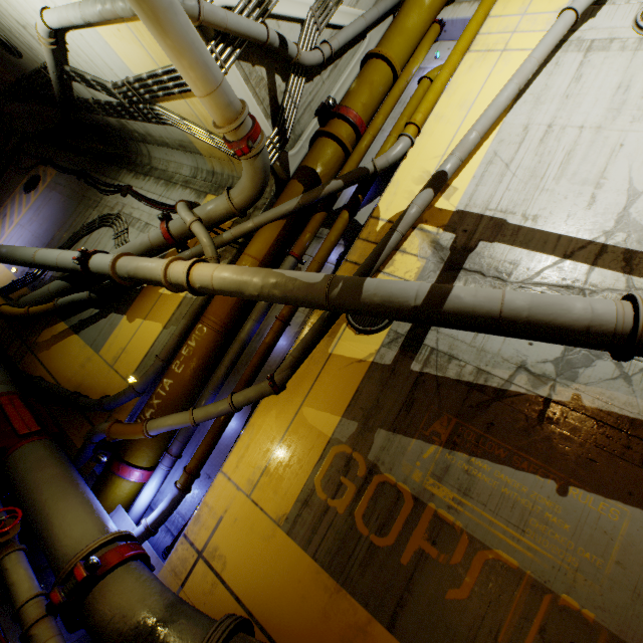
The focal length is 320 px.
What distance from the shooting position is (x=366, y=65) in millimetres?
6980

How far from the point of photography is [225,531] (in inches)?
186

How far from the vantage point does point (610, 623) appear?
10.1ft

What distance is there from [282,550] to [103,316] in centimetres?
648

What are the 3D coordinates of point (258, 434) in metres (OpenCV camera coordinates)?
(-0.99, 1.79, 5.08)

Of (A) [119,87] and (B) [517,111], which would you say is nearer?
(B) [517,111]

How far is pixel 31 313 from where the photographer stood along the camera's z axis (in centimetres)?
727

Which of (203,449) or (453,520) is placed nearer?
(453,520)

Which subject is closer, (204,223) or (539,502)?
(539,502)

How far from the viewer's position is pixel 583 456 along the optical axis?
140 inches

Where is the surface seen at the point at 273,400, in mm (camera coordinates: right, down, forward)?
(-772, 1275, 5199)

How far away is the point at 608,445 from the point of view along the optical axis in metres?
3.53

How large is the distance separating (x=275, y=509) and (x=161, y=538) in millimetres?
2555

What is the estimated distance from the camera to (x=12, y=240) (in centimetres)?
1091

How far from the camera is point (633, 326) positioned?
111 inches

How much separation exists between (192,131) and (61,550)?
291 inches

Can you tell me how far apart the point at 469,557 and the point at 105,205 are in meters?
11.6

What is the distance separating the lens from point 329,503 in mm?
4344

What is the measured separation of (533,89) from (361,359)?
18.0 feet

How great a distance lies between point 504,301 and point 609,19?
616 cm

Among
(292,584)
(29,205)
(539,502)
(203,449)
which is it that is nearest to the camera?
(539,502)

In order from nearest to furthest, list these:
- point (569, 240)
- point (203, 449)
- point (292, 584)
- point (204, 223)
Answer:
point (292, 584) → point (569, 240) → point (203, 449) → point (204, 223)

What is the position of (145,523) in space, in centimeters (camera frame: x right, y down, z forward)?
(-279, 321, 509)
